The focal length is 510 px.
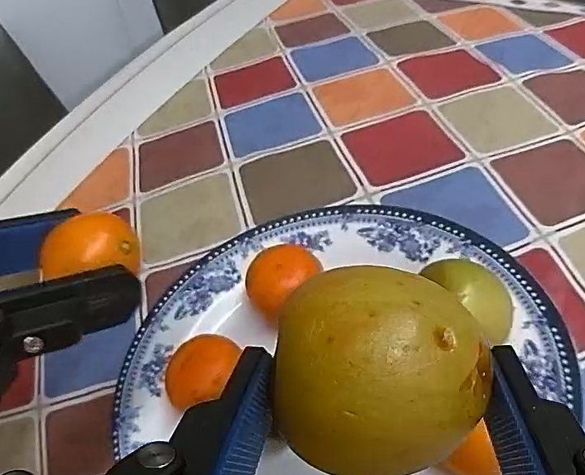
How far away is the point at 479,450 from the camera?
0.173m

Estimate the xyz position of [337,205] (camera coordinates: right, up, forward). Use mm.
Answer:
(28, 20, 315)

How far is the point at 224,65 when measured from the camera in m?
0.479

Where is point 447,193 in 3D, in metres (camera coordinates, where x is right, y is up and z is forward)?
(0.094, 0.027, 0.300)

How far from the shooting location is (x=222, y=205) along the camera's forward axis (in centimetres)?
33.9

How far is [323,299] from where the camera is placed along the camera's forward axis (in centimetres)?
11.0

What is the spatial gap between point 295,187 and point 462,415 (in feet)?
0.809

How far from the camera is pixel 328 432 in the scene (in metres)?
0.101

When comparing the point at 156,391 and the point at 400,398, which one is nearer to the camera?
the point at 400,398

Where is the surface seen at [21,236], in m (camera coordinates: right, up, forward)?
(-0.092, 0.000, 0.155)

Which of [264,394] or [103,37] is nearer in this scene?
[264,394]

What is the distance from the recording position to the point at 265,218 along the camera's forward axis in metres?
0.321

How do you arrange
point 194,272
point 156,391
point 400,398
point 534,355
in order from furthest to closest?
point 194,272 → point 156,391 → point 534,355 → point 400,398

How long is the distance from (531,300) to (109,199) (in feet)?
0.989

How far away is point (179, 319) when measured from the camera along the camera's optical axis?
0.880 feet

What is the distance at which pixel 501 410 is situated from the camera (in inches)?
3.85

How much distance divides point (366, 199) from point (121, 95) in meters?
0.308

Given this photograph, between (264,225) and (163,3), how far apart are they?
0.591 metres

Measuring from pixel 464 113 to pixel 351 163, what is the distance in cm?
9.6

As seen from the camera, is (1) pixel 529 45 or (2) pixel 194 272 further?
(1) pixel 529 45

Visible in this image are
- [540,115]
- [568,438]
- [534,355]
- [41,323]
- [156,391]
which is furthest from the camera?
[540,115]

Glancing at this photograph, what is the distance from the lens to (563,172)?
29.0cm
